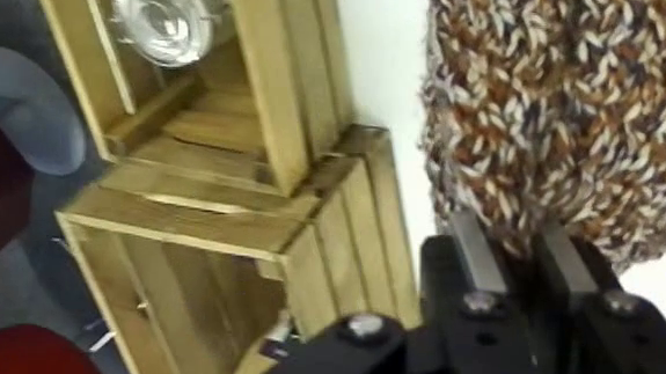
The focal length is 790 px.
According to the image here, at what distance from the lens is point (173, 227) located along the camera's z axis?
723 mm

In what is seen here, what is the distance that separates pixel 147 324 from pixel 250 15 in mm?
428

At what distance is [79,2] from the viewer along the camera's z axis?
744 mm

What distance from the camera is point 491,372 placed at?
0.104 metres

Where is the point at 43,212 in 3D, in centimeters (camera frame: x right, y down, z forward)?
(-97.7, 8.6, 270.6)

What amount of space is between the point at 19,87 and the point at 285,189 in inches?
77.00

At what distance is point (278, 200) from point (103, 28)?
24.7 centimetres

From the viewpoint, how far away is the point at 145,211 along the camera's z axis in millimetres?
753

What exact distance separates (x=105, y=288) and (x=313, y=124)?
296 mm

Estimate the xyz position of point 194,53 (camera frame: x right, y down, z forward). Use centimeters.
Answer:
(-12.5, -12.0, 71.4)

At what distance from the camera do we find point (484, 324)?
11.7 cm

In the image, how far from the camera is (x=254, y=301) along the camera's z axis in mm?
1067

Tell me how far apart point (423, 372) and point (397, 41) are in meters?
0.631

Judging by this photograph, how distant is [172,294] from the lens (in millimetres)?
928

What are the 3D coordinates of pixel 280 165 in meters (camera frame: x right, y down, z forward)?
(-0.045, -0.019, 0.691)

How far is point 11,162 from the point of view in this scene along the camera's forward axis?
2246 millimetres

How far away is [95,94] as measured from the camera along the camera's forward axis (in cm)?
77.9

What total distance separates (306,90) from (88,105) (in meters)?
0.224
